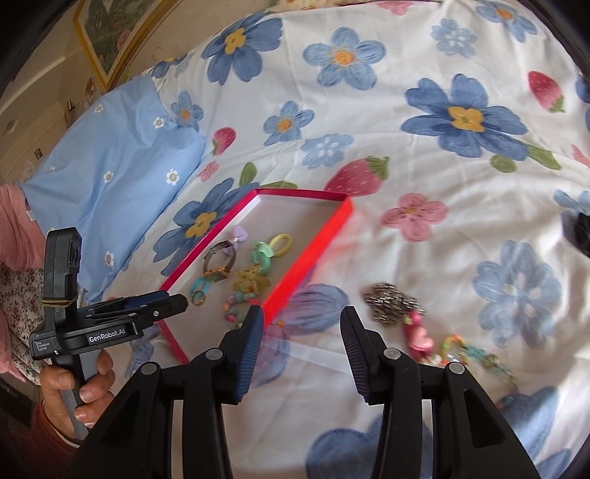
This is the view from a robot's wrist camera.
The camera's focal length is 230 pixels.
Is it the case that the point at <164, 83> lies farther from the camera than the pink clip near <417, 332>?
yes
Less than 16 cm from the camera: is that where the point at <334, 187> is?
no
Find how much deeper the point at <195, 152> is than the point at <411, 121> in this image.
It's 28.3 cm farther away.
what is distance of the point at <233, 401> to the camera
The camera is 6.5 cm from the point at <233, 401>.
